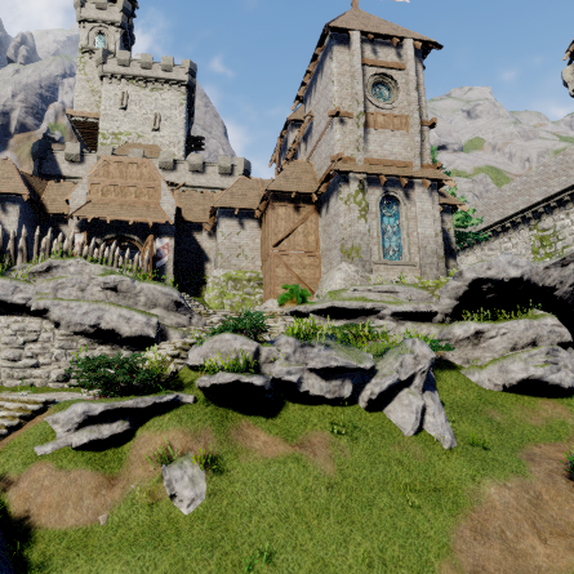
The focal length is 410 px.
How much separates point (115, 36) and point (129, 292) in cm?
5023

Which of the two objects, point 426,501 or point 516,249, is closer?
point 426,501

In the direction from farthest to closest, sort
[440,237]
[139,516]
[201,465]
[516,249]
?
[516,249] > [440,237] > [201,465] > [139,516]

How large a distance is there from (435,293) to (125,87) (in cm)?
4474

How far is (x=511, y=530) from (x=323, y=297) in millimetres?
12766

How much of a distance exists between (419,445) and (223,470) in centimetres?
553

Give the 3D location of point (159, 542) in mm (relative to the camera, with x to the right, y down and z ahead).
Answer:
(-2534, 5044, 7934)

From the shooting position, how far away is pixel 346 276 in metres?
21.2

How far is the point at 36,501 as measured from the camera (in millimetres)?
8416

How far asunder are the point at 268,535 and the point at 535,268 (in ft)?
50.9

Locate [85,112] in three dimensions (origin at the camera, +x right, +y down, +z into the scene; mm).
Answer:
(-24546, -21157, 48841)

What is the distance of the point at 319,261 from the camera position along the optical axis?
81.1 feet

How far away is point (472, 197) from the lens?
7564 cm

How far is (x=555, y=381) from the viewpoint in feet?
51.6

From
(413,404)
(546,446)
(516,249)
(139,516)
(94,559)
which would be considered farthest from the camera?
(516,249)

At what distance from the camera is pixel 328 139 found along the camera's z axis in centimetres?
2470

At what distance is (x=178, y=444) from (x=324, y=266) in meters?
16.2

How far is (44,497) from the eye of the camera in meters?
8.50

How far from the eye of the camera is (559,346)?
56.5 feet

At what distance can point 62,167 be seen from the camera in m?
39.3

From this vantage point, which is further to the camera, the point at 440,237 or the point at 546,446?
the point at 440,237

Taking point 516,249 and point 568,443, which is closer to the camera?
point 568,443

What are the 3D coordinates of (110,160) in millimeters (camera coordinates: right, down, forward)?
(-11417, -8126, 25925)
